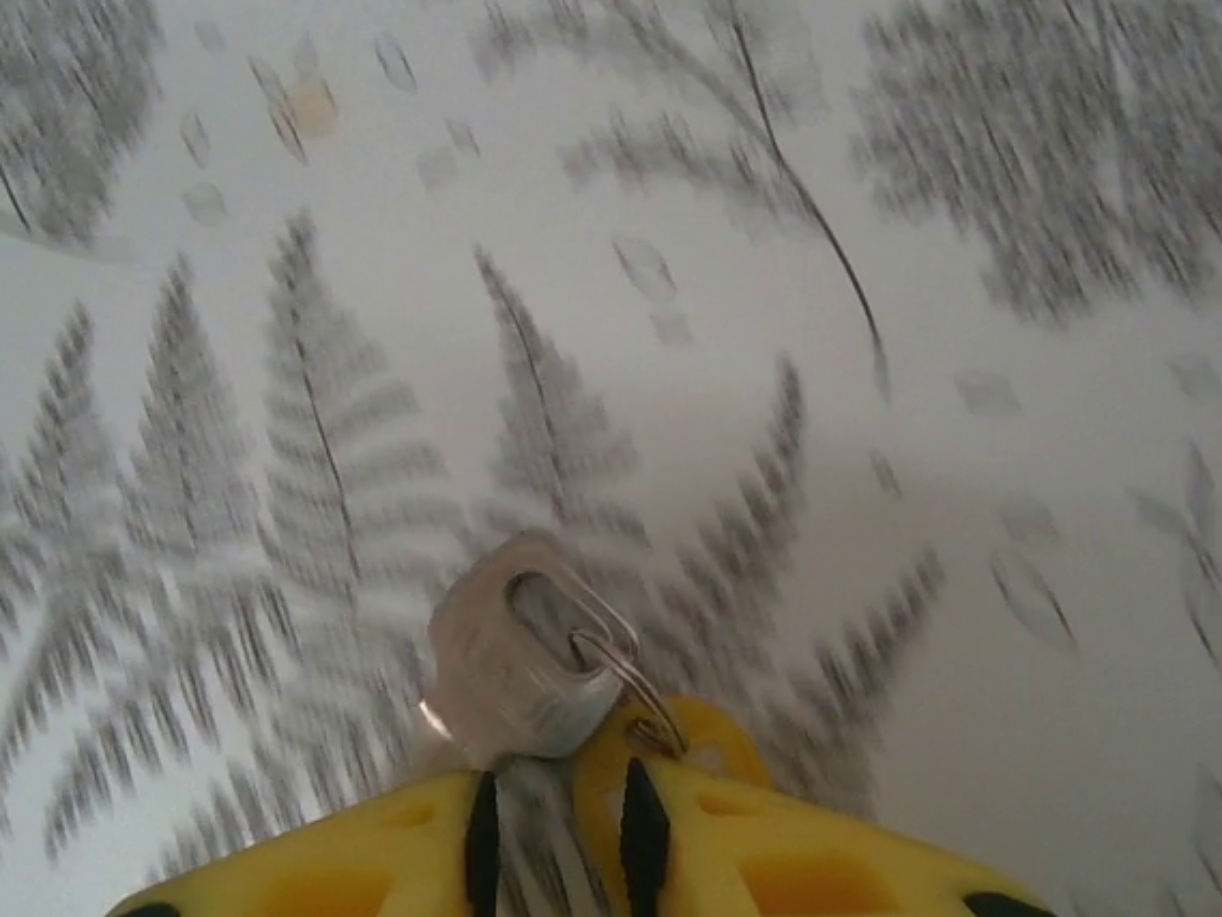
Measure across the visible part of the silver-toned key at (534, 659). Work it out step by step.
Physical span ≈ 2.2 cm
Edges: (433, 648), (608, 668)
Span in pixels = √((608 − 433)² + (668 − 648)²) = 176 px
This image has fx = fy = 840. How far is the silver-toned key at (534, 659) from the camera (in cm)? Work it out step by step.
Depth = focal length × physical span / span in pixels = 840 × 2.2 / 176 = 10.5 cm
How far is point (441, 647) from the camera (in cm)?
10.3
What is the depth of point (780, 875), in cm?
7.1
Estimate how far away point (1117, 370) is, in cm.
9.3
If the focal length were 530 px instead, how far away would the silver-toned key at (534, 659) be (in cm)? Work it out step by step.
Depth = focal length × physical span / span in pixels = 530 × 2.2 / 176 = 6.6 cm
